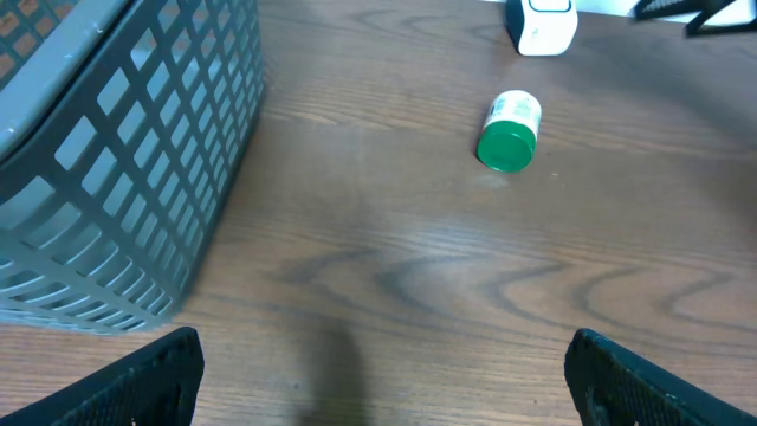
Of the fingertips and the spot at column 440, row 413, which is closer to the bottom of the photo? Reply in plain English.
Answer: The spot at column 440, row 413 is nearer the bottom of the photo than the fingertips.
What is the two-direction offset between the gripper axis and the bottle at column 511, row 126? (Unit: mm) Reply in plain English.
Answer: Shift 152mm right and 34mm down.
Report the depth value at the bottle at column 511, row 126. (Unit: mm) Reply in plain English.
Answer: It's roughly 450mm from the lens.
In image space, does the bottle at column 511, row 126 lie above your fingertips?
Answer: Yes.
